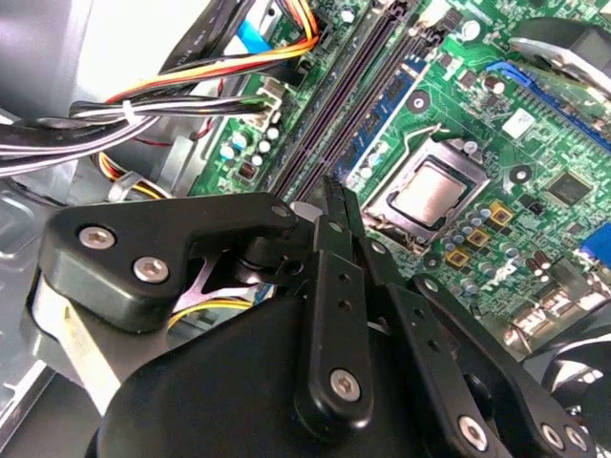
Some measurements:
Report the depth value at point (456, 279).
around 25.5 centimeters
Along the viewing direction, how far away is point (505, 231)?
around 23.3 centimeters
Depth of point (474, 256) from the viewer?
around 24.5 centimeters
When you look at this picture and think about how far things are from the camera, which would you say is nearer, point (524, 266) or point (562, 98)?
point (562, 98)
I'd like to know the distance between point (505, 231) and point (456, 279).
around 4.5 centimeters
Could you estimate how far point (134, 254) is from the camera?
around 7.6 centimeters
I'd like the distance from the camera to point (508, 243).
around 23.6 centimeters
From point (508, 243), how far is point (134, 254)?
around 22.8 centimeters
